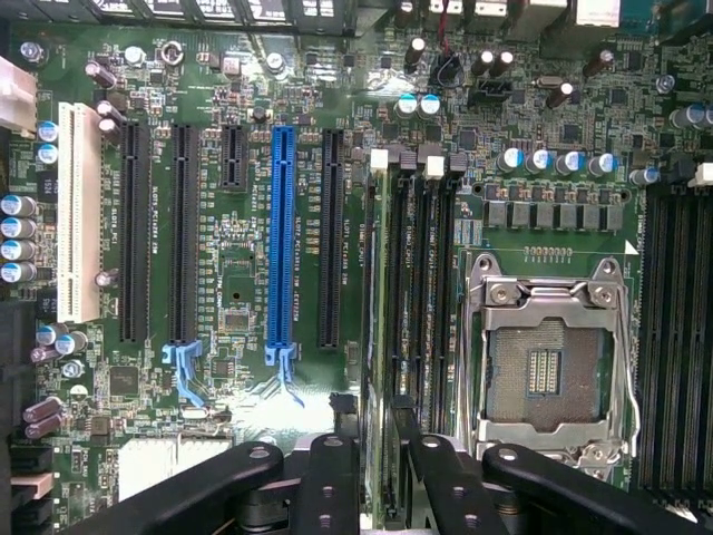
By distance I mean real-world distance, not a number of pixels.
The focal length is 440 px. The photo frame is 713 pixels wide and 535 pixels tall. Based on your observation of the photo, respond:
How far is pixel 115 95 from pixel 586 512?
212 millimetres

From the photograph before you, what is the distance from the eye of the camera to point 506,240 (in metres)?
0.19

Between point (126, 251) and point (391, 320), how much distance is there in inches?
4.51

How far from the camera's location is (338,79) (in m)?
0.19

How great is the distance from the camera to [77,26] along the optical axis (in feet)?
0.59

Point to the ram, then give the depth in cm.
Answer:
(381,291), 18.9 cm

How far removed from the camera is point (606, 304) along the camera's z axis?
0.19 metres

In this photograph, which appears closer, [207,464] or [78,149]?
[207,464]

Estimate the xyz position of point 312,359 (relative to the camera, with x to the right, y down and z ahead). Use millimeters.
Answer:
(-19, 38, 191)

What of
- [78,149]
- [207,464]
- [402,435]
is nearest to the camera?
[207,464]

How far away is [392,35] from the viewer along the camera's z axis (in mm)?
187

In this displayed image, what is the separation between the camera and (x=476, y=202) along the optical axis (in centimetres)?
19.1

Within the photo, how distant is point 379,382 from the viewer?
19.0 centimetres

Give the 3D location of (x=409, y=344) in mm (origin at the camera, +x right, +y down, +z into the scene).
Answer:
(23, 31, 191)

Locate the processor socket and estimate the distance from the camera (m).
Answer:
[544,363], 0.193 m

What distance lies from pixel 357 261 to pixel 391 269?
15mm

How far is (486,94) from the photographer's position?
0.592ft

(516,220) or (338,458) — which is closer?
(338,458)
